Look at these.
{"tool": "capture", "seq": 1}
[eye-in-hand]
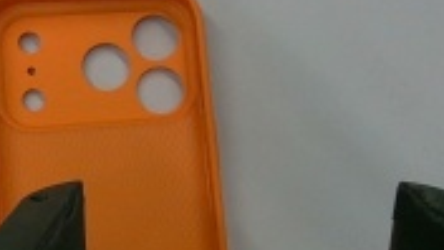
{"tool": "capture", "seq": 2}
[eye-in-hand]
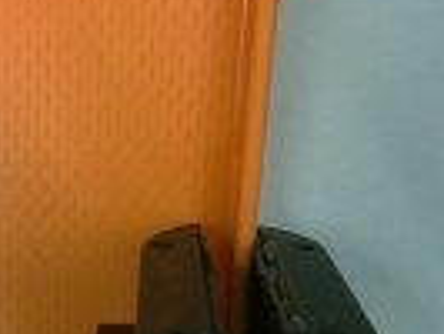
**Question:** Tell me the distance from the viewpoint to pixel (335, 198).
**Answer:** 0.111m

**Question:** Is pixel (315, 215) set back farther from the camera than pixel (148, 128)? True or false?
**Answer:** True

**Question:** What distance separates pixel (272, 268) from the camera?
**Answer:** 0.084m

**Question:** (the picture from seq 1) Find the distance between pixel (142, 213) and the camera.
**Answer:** 0.182m

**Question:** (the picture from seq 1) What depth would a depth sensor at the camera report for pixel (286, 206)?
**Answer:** 0.194m

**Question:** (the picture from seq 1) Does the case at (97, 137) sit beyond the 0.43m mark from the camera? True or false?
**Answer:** False

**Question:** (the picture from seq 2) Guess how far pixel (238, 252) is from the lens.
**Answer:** 0.088m

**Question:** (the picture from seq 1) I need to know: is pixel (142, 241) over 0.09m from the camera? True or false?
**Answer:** True

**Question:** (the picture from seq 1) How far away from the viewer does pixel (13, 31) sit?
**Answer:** 0.189m

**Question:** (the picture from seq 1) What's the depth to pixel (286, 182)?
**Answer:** 0.196m

